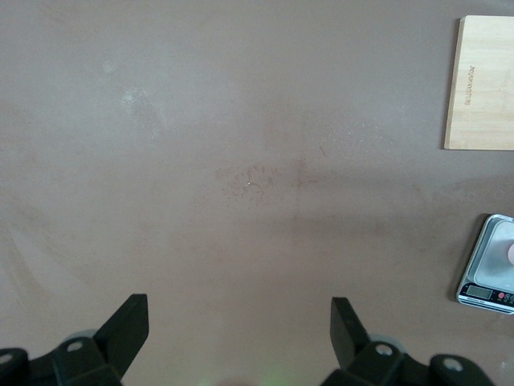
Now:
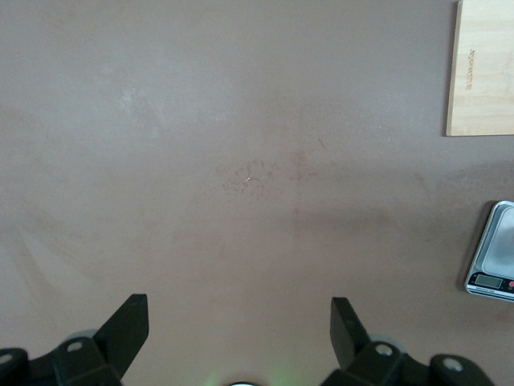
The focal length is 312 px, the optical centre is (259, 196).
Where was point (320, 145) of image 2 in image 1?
[321, 153]
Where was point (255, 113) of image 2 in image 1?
[258, 119]
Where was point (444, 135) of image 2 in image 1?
[442, 148]
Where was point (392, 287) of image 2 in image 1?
[386, 295]
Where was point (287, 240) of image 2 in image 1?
[284, 247]
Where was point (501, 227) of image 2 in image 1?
[493, 240]
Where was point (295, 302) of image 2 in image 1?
[290, 309]
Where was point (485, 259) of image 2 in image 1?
[477, 270]
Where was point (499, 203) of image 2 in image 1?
[492, 216]
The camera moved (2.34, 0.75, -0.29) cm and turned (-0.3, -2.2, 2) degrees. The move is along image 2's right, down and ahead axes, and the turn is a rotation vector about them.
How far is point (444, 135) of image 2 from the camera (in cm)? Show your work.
Match in image 1: (442, 148)
Lens distortion: small
Corrected for the turn = (442, 148) rotated by (0.3, 2.2, -2) degrees = (457, 138)
Disparity in x = 457 - 444 = 13 px
Pixels from centre = 457 - 259 = 198 px
Depth = (focal length * move right - pixels from centre * move ahead) / disparity = (312 * 2.34 - 198 * (-0.29)) / 13 = (730.08 - (-57.42)) / 13 = 787.5 / 13 = 60.6 cm
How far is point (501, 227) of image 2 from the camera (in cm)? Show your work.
Match in image 1: (493, 240)
Lens distortion: small
Corrected for the turn = (493, 240) rotated by (0.3, 2.2, -2) degrees = (514, 231)
Disparity in x = 514 - 501 = 13 px
Pixels from centre = 514 - 259 = 255 px
Depth = (focal length * move right - pixels from centre * move ahead) / disparity = (312 * 2.34 - 255 * (-0.29)) / 13 = (730.08 - (-73.95)) / 13 = 804.03 / 13 = 61.8 cm
